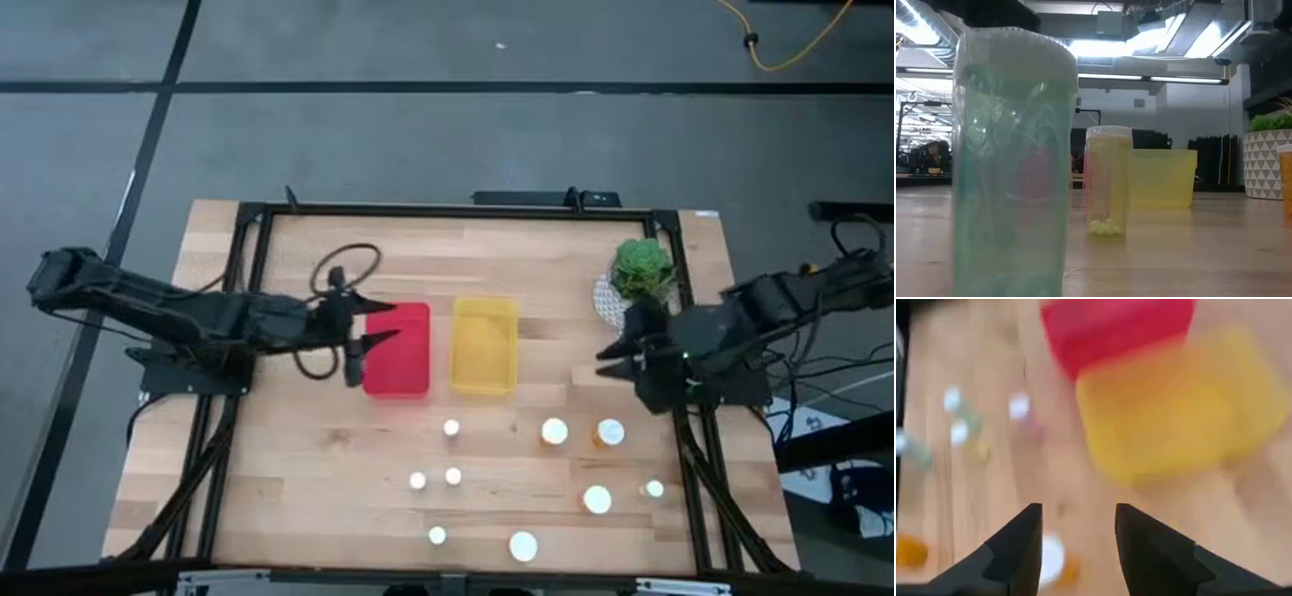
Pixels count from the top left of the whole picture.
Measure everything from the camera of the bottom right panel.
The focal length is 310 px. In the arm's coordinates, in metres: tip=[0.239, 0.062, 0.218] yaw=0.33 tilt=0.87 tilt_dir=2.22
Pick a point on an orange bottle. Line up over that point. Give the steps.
Orange bottle: pixel (1054, 559)
Spot straight below the gripper: (1147, 579)
Offset right in the image ~ -0.071 m
Offset up in the image ~ 0.012 m
Image right, in the arm's axes = (cos(yaw), sin(yaw)) = (cos(0.33), sin(0.33)) = (0.946, 0.324)
Image up, in the arm's axes = (-sin(yaw), cos(yaw)) = (-0.324, 0.946)
Move = offset right * image right + offset up * image up = -0.071 * (0.946, 0.324) + 0.012 * (-0.324, 0.946) = (-0.071, -0.012) m
New position = tip + move = (0.239, 0.062) + (-0.071, -0.012) = (0.168, 0.050) m
Length of the move = sqrt((-0.071)**2 + (-0.012)**2) = 0.072 m
Lined up already (within 0.02 m)? 0.072 >= 0.02, so no
